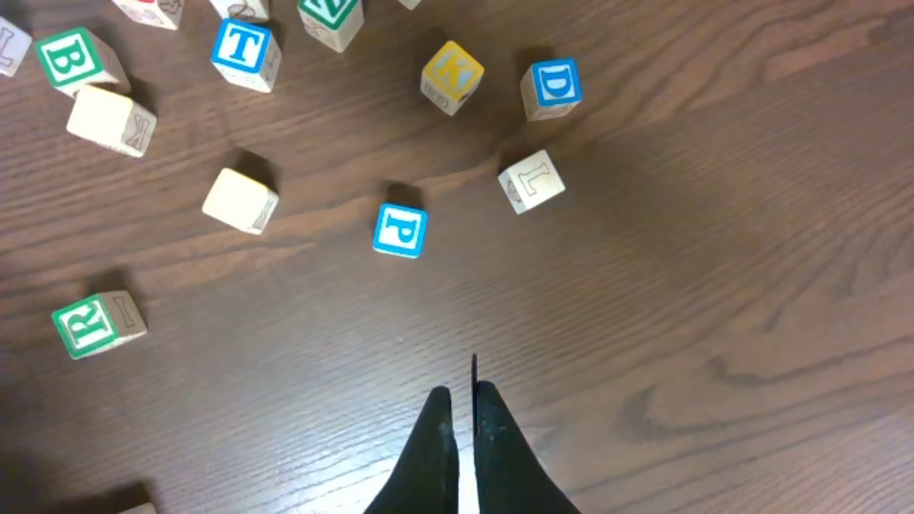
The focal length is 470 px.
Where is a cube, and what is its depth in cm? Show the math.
Location: (100, 321)
Opposite edges: (88, 297), (111, 349)
Size in pixels = √((111 − 88)² + (349 − 297)²) = 57 px
Actual size ≈ 3.3 cm
Depth = focal length × actual size ÷ size in pixels = 470 × 3.3 ÷ 57 = 27.2 cm
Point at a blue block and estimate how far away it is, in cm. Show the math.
Location: (402, 227)
Opposite edges: (396, 255), (405, 207)
Size in pixels = √((405 − 396)² + (255 − 207)²) = 49 px
Actual size ≈ 3.1 cm
Depth = focal length × actual size ÷ size in pixels = 470 × 3.1 ÷ 49 = 29.7 cm
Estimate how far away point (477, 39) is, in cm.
34.0
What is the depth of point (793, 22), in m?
0.375
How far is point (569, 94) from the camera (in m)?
0.312
